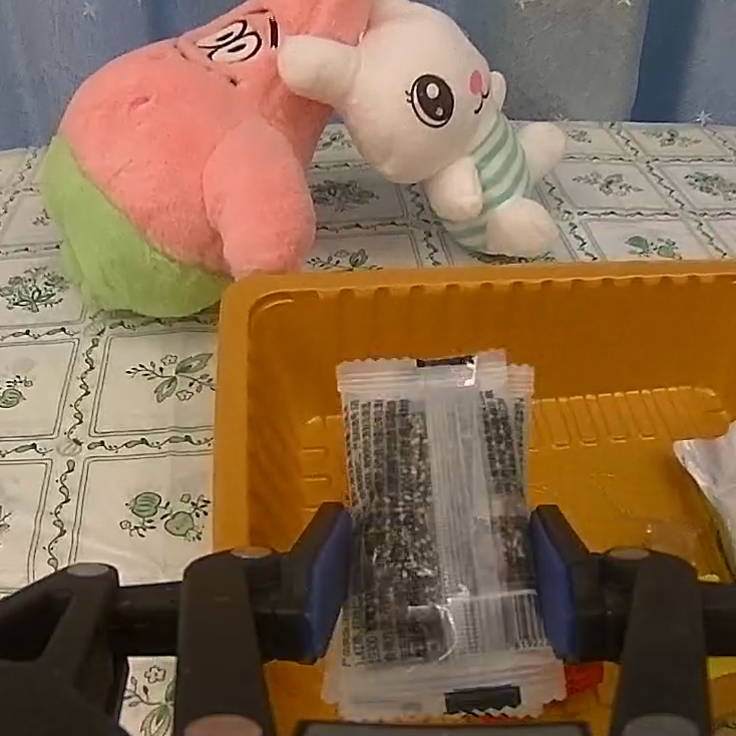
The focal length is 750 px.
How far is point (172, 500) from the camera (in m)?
0.312
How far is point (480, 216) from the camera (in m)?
0.437
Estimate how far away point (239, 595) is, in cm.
8.9
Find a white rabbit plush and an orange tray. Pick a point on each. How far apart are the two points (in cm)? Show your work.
White rabbit plush: at (415, 95), depth ≈ 38.1 cm
Orange tray: at (650, 353), depth ≈ 36.8 cm
Offset across the image ≈ 18.0 cm
Depth offset = 38.1 − 36.8 = 1.3 cm
Straight-line distance = √(offset across the image² + depth offset²) = √(18.0² + 1.3²) = 18.0 cm
